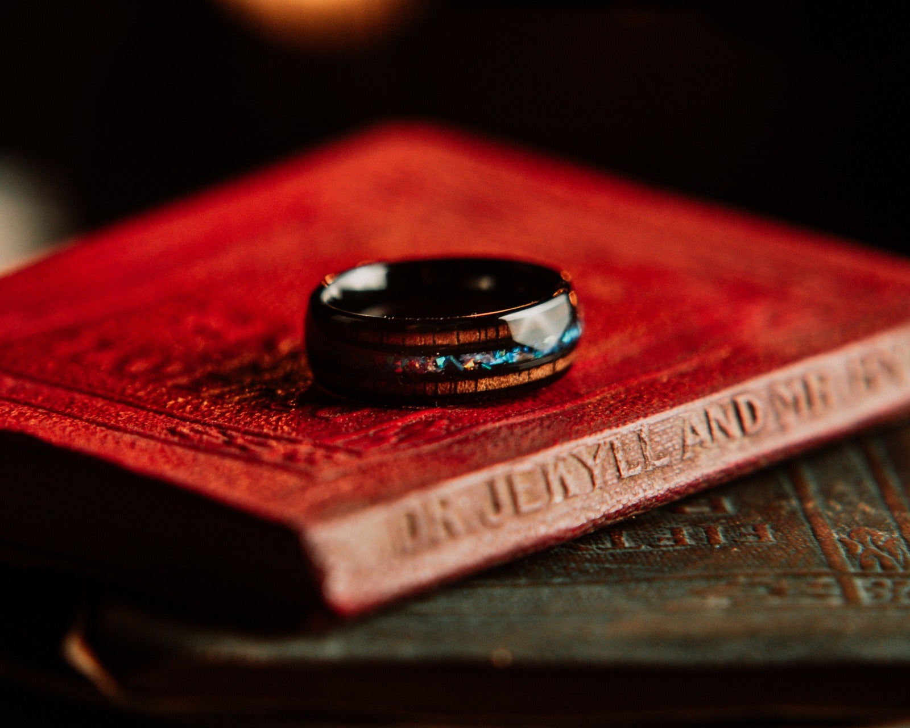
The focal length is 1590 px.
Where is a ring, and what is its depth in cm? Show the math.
Position in the image: (439, 330)
Opposite edges: (306, 338), (579, 321)
Size in the image = sqrt((579 - 306)**2 + (338 - 321)**2) = 274 px
Actual size ~ 2.3 cm
Distance = focal length * actual size / size in the image = 1590 * 2.3 / 274 = 13.3 cm
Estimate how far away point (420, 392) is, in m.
0.133
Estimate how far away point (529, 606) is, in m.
0.122
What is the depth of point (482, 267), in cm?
14.6
